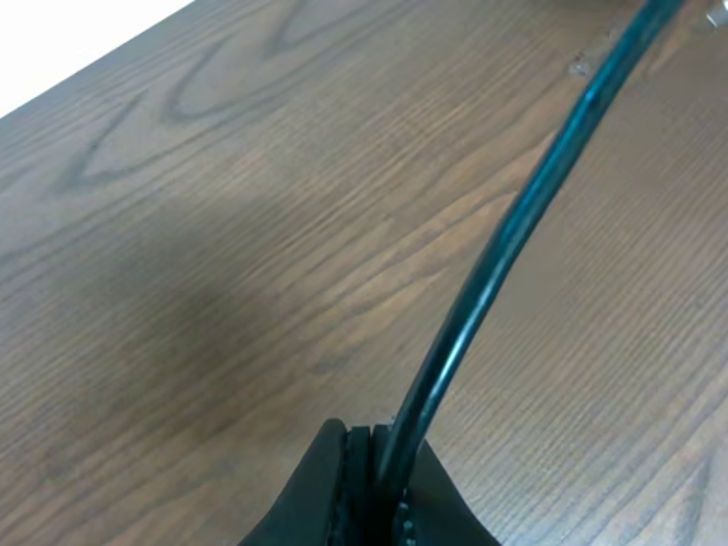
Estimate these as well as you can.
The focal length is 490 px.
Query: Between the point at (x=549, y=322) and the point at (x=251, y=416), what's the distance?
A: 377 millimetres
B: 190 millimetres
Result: B
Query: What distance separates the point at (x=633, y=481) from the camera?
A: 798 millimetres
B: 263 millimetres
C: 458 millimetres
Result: B
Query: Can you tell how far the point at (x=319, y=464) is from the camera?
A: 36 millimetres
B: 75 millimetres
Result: B
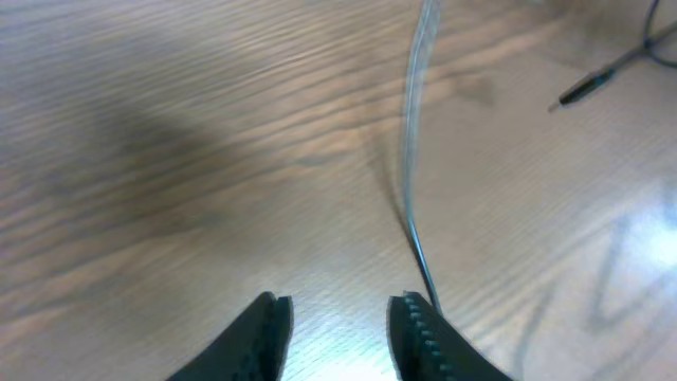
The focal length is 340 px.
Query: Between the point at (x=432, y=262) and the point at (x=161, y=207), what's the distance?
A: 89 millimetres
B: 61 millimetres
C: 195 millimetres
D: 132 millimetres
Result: C
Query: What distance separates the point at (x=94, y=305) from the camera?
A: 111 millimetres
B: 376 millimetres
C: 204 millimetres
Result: C
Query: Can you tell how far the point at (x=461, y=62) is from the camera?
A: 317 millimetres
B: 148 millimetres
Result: A
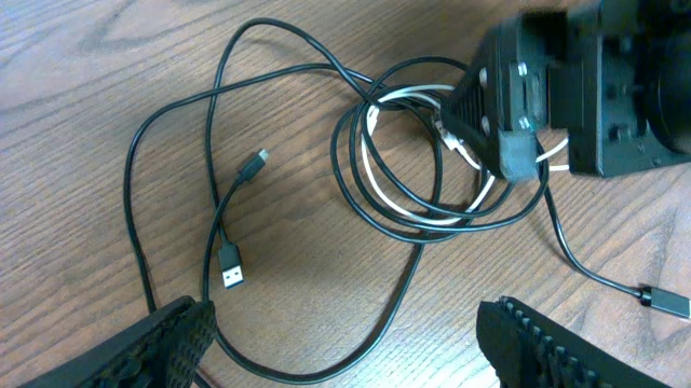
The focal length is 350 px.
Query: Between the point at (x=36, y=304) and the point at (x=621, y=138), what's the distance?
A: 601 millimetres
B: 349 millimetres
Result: B
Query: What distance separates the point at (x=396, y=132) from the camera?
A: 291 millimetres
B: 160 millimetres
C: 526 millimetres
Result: A
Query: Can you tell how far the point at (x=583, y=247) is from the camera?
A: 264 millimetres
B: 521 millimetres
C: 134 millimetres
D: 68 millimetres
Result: A
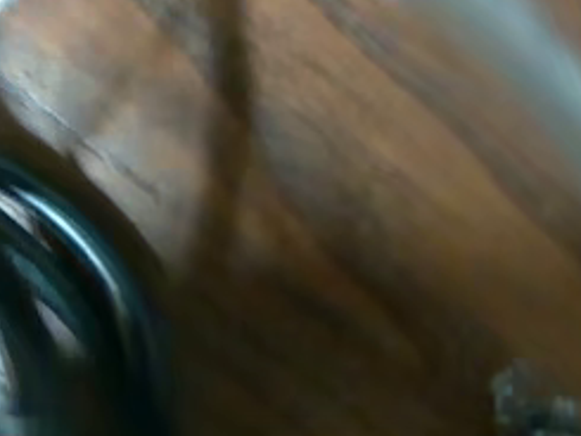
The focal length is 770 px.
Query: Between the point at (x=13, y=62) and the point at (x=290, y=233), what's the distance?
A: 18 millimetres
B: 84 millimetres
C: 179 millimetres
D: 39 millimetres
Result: D
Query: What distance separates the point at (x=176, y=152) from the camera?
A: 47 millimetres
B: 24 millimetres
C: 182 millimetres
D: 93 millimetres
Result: D
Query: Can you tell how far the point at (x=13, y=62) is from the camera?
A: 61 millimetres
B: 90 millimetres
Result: B
